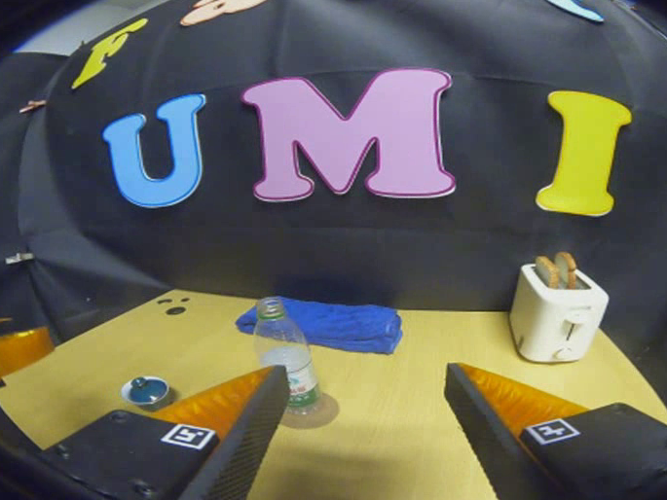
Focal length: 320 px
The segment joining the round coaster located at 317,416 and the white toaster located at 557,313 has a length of 44 cm.
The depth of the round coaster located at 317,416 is 41 cm.
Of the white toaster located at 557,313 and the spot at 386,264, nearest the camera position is the white toaster located at 557,313.
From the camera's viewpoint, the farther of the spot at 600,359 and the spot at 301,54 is the spot at 301,54.
